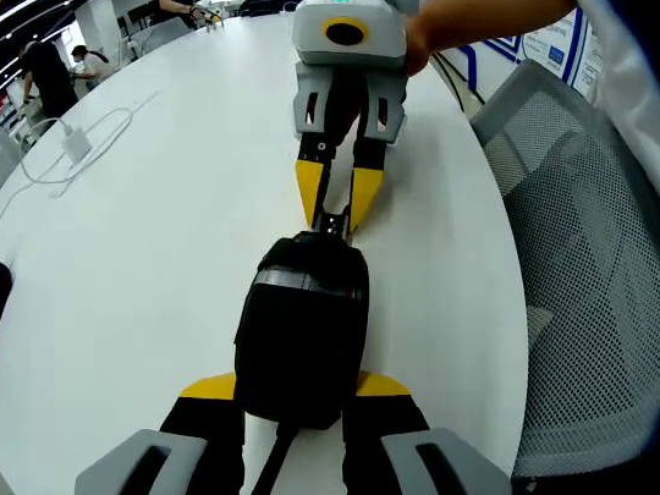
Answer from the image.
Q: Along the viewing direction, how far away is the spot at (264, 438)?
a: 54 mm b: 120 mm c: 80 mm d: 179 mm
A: b
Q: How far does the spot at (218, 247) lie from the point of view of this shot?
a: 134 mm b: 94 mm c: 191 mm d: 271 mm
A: c
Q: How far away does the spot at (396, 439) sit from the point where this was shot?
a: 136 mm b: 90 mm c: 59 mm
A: c
